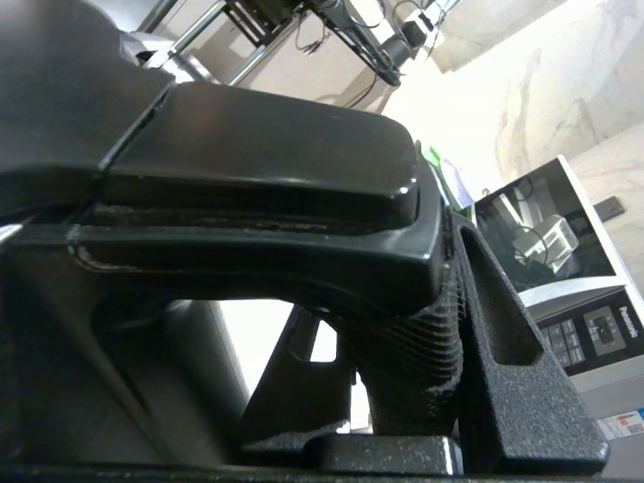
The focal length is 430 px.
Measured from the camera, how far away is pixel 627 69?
1110mm

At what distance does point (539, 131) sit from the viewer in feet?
4.149

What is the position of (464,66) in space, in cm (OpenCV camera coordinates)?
(50.3, -61.6, 148.5)

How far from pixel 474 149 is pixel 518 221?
712 millimetres

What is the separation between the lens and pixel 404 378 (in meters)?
0.078

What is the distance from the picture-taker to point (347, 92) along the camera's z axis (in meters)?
1.390

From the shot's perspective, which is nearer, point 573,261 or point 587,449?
point 587,449

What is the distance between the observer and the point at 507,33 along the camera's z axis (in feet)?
4.617

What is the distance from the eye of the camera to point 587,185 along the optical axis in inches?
45.64

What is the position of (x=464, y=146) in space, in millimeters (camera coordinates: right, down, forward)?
(454, -302, 1342)

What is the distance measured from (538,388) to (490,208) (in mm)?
777

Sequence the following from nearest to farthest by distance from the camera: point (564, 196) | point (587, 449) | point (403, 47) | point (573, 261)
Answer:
point (587, 449), point (573, 261), point (564, 196), point (403, 47)

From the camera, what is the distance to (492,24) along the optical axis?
1.417 meters

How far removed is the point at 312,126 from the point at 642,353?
0.478 meters

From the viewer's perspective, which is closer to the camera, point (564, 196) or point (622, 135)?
point (564, 196)

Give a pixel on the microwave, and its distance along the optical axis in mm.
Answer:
[596,329], 460 mm

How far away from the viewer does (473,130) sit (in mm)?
1303

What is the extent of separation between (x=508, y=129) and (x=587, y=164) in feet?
0.843
